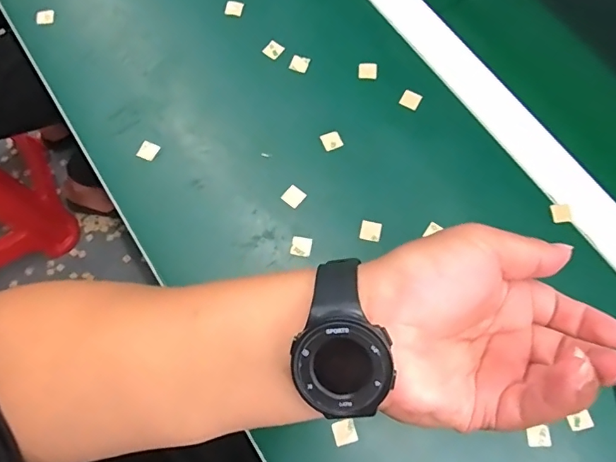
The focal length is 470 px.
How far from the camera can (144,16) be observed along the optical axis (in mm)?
451

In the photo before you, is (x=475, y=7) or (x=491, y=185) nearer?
(x=491, y=185)

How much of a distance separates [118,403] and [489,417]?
17.3 centimetres

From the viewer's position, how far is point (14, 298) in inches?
10.27

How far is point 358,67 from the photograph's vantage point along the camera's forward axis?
1.419ft

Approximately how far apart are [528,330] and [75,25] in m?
0.464

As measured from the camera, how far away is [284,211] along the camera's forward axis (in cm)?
38.8

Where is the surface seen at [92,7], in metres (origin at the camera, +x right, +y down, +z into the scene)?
(-0.205, -0.212, 0.455)

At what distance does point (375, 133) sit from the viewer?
41.2cm

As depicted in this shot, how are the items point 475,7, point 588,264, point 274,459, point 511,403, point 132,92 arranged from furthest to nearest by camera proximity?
point 475,7, point 132,92, point 588,264, point 274,459, point 511,403

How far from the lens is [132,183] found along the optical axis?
1.288 ft

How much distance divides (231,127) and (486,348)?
0.275 m

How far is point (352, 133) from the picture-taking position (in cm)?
41.1

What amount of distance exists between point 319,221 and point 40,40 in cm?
31.5

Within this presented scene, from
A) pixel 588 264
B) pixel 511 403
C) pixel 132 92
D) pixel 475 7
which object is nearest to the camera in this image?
pixel 511 403

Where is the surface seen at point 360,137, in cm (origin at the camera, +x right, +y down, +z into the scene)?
(4.5, -8.1, 41.0)

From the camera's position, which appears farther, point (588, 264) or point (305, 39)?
point (305, 39)

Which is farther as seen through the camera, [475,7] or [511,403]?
[475,7]

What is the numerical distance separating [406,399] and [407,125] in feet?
0.888

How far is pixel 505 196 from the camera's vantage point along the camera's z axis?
0.391 metres

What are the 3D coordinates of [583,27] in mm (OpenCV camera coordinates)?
(536, -396, 927)

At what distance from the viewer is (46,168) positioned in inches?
46.08

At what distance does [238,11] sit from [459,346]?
37.7 cm
